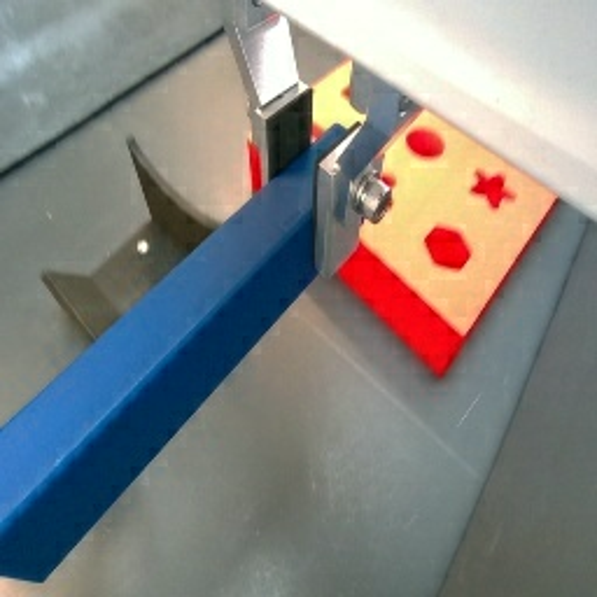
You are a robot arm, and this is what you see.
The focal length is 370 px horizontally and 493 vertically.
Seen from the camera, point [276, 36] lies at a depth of twelve centimetres.
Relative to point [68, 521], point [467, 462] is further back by sixteen centimetres.
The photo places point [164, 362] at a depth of ten centimetres.
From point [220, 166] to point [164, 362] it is thirty-two centimetres.
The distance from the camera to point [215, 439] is twenty-seven centimetres.
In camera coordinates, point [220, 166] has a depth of forty centimetres.
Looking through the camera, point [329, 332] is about thirty centimetres away.
